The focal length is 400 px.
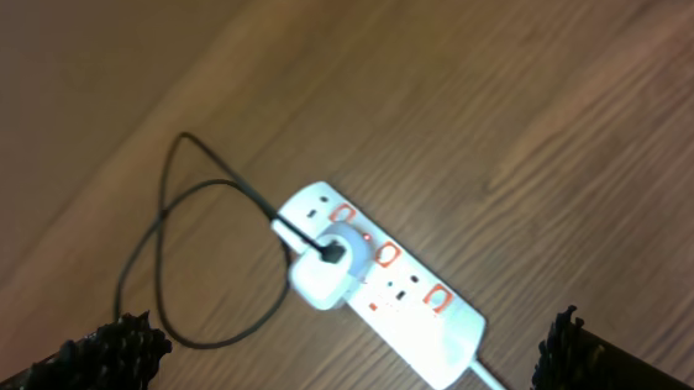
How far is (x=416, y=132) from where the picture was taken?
1.259 ft

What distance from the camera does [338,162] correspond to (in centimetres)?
40.3

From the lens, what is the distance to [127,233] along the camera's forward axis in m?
0.470

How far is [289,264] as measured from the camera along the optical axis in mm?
392

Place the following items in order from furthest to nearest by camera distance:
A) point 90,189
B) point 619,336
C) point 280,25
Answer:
point 90,189
point 280,25
point 619,336

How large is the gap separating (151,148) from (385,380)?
38.0 centimetres

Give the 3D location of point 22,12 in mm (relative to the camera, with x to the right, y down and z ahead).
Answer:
(-296, -166, 366)

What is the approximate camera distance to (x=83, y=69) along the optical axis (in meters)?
0.429

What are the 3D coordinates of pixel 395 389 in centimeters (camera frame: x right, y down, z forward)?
(4.1, 16.2, 33.2)

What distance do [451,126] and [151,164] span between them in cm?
35.4

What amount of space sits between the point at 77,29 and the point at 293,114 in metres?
0.230

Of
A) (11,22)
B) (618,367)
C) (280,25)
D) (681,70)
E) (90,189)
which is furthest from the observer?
(90,189)

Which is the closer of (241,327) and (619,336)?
(619,336)

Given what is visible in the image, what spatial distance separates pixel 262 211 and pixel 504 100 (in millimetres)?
260

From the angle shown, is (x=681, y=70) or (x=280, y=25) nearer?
(x=681, y=70)

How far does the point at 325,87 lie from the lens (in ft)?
1.417

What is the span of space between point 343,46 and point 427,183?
0.185 m

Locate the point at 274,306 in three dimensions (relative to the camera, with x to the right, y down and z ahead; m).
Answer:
(-0.069, 0.107, 0.385)

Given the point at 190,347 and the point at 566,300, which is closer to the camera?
the point at 566,300

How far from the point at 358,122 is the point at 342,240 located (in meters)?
0.142

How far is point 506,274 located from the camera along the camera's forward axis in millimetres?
326

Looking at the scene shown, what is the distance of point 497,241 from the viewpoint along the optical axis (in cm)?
33.5

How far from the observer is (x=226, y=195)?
0.438 metres
